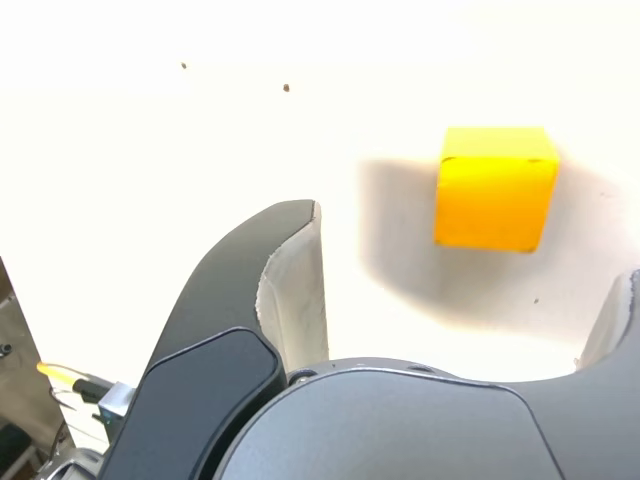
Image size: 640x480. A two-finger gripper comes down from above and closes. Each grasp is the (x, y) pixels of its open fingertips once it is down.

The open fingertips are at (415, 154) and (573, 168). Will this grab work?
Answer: Yes

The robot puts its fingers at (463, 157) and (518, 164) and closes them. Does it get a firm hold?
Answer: No

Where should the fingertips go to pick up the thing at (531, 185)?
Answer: [[415, 169], [566, 182]]

